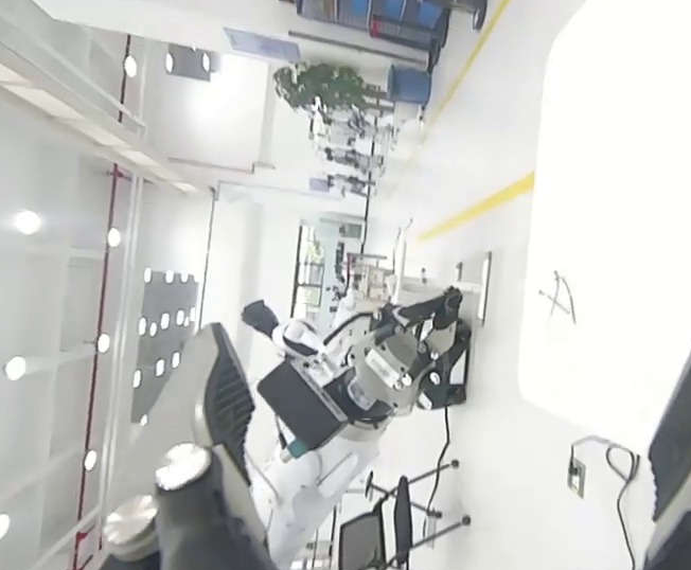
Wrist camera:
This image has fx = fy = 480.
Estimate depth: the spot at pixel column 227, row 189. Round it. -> 830 centimeters.
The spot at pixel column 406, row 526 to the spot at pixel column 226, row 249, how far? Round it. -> 613 centimeters.
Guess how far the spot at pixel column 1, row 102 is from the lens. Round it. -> 661 centimeters.
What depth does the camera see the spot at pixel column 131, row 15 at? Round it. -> 593 centimeters.
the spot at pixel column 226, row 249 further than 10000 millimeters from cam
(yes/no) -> No.
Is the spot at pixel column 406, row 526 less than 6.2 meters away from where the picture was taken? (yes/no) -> Yes.
